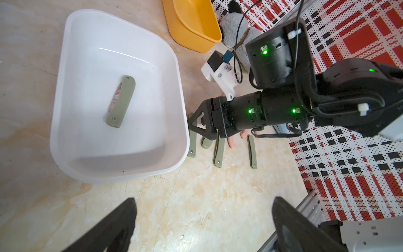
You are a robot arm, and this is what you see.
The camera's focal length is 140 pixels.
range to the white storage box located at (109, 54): 27.0 cm
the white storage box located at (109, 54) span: 24.6 cm
